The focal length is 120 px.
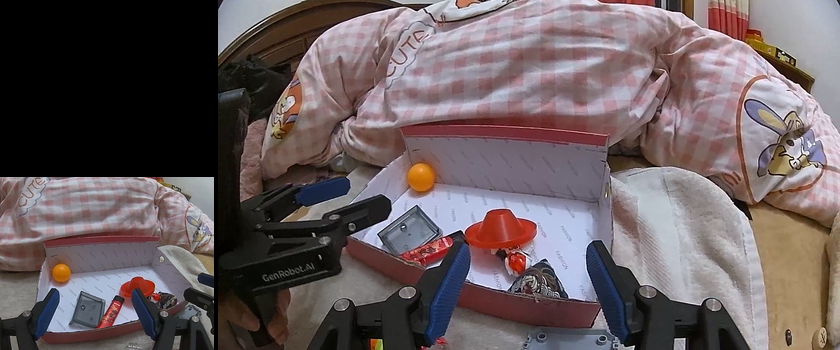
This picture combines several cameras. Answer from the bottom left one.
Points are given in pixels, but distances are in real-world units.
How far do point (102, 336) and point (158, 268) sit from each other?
0.744ft

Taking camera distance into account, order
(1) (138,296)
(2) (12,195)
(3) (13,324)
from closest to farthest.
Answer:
(3) (13,324) → (1) (138,296) → (2) (12,195)

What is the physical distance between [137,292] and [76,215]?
0.19 metres

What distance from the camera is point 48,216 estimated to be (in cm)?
20.2

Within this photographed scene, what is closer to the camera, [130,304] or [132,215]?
[130,304]

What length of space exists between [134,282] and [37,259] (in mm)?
207

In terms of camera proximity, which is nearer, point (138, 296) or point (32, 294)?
point (138, 296)

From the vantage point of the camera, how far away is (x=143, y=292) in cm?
20.5

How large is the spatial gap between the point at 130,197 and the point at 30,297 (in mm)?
321

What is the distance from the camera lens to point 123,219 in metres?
0.25

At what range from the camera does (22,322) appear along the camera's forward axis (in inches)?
2.24

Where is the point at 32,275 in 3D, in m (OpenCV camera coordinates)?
(-0.177, 0.031, 0.243)

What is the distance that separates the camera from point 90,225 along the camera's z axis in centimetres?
22.9

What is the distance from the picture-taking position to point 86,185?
221 millimetres

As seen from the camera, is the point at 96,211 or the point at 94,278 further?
the point at 94,278

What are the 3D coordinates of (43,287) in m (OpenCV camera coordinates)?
(-0.113, 0.045, 0.190)

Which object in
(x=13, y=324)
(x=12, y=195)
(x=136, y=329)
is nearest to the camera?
(x=13, y=324)

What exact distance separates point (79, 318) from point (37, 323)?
0.382 feet

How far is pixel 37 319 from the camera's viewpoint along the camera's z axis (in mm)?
64

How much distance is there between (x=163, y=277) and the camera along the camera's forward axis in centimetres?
28.3

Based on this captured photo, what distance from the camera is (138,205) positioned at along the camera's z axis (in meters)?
0.27

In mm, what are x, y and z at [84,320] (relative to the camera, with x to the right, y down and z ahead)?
(-34, 91, 170)

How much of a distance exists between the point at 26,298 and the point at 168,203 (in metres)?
0.55
